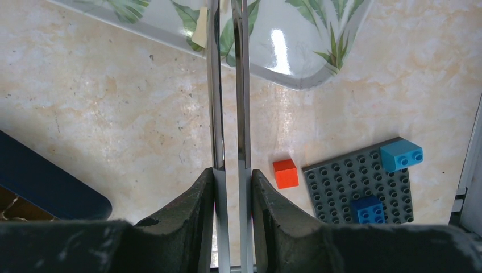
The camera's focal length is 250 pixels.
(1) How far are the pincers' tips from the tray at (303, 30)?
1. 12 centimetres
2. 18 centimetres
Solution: 2
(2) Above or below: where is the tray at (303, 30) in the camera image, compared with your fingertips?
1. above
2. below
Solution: 1
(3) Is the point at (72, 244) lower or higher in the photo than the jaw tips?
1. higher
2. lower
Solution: 2
